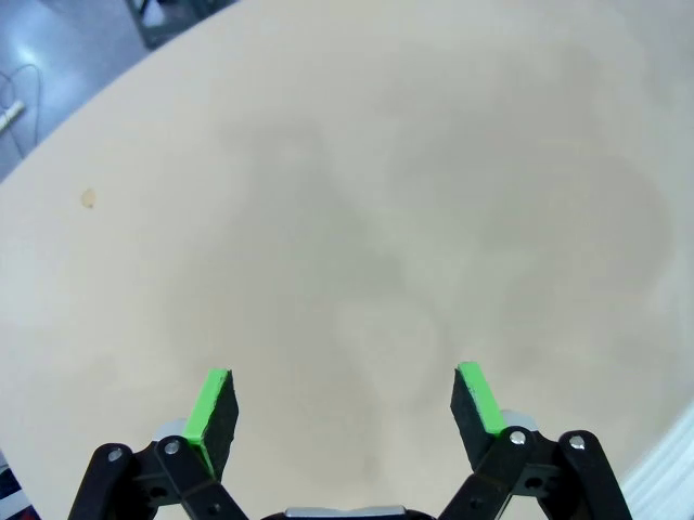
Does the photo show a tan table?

Yes

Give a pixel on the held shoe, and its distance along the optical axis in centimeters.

I can't tell, because I don't see any held shoe.

